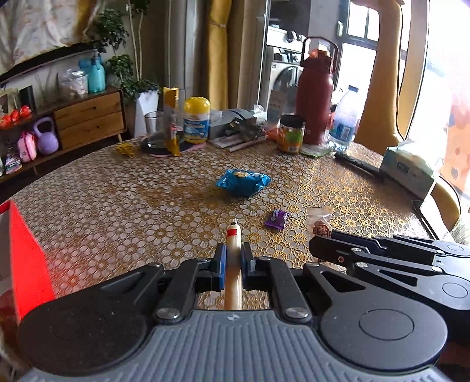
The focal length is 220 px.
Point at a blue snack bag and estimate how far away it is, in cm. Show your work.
Location: (242, 182)
Edges: (217, 179), (263, 188)
Size in the image = √((263 − 217)² + (188 − 179)²) = 47 px
Physical size ≈ 7.8 cm
Depth = focal length × physical size / size in the image = 220 × 7.8 / 47 = 36.5 cm
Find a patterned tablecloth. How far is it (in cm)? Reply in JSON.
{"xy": [117, 206], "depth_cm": 33.1}
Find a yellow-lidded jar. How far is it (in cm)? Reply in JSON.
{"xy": [196, 120], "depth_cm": 47.4}
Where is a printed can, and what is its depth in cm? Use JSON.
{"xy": [291, 134], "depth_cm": 47.6}
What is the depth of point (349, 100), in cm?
47.8
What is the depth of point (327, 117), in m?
0.531
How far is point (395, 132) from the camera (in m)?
0.713
